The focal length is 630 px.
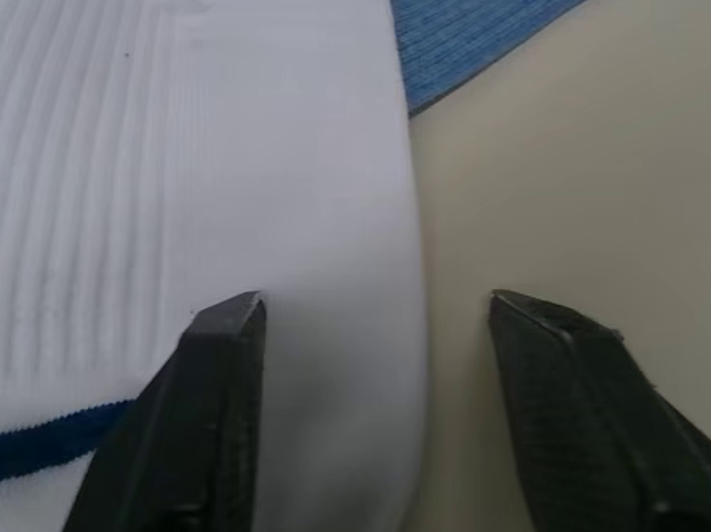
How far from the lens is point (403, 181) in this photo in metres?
0.111

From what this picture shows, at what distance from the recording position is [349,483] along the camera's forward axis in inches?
3.55

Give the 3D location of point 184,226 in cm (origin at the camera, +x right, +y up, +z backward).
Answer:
(-2.8, 0.7, -10.3)

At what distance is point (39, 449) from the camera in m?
0.088

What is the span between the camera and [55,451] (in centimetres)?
8.8

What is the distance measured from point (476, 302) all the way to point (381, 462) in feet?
0.104

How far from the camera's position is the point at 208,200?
0.345 ft

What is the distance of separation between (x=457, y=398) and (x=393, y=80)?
6.2 cm

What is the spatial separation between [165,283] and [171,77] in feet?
0.158

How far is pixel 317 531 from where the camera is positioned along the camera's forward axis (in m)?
0.088

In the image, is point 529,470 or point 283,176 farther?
point 283,176

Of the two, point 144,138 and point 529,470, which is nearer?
point 529,470

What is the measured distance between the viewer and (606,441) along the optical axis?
0.065 m

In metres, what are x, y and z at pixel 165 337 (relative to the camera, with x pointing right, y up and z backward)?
(-0.029, -0.011, -0.096)

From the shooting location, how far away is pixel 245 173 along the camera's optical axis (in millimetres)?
107

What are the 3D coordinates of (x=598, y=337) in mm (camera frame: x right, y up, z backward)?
(28, -8, -76)

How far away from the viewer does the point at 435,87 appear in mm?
130

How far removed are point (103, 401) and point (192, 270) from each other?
0.078 feet

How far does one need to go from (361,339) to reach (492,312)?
21mm

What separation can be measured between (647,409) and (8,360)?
8.4 centimetres
